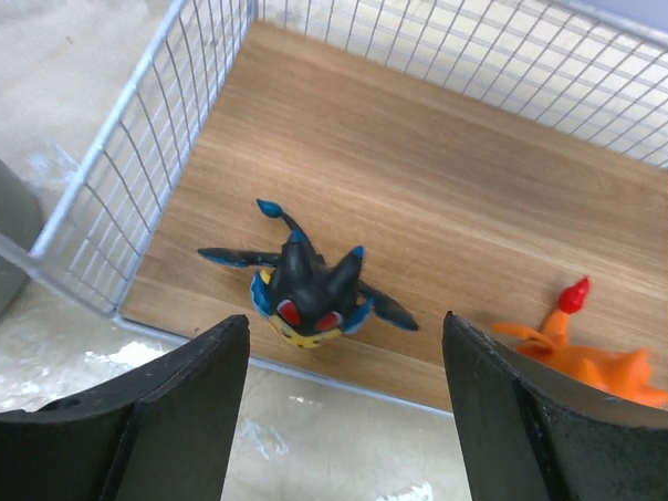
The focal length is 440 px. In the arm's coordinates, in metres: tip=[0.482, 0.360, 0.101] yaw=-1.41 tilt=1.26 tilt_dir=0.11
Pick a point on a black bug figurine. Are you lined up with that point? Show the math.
Black bug figurine: at (313, 303)
Spot straight below the gripper: (339, 332)
Offset right in the picture ≈ -0.010 m
Offset up in the picture ≈ 0.008 m
Picture right, in the arm's axes = (cos(yaw), sin(yaw)) = (cos(-1.41), sin(-1.41)) = (0.160, -0.987)
Picture up, in the arm's axes = (-sin(yaw), cos(yaw)) = (0.987, 0.160)
Move = offset right × picture right + offset up × picture up = -0.010 × (0.160, -0.987) + 0.008 × (0.987, 0.160) = (0.006, 0.011) m
Goal = tip + move = (0.482, 0.360) + (0.006, 0.011) = (0.488, 0.371) m
Distance to move = √(0.006² + 0.011²) = 0.013 m
Lined up (within 0.02 m)? 0.013 < 0.02, so yes
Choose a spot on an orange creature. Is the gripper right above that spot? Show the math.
Orange creature: at (620, 375)
Spot straight below the gripper: (339, 332)
Offset right in the picture ≈ 0.106 m
Offset up in the picture ≈ -0.014 m
Picture right, in the arm's axes = (cos(yaw), sin(yaw)) = (cos(-1.41), sin(-1.41)) = (0.160, -0.987)
Picture up, in the arm's axes = (-sin(yaw), cos(yaw)) = (0.987, 0.160)
Move = offset right × picture right + offset up × picture up = 0.106 × (0.160, -0.987) + (-0.014) × (0.987, 0.160) = (0.003, -0.107) m
Goal = tip + move = (0.482, 0.360) + (0.003, -0.107) = (0.485, 0.253) m
Distance to move = √(0.003² + (-0.107)²) = 0.107 m
Lined up (within 0.02 m)? 0.107 ≥ 0.02, so no
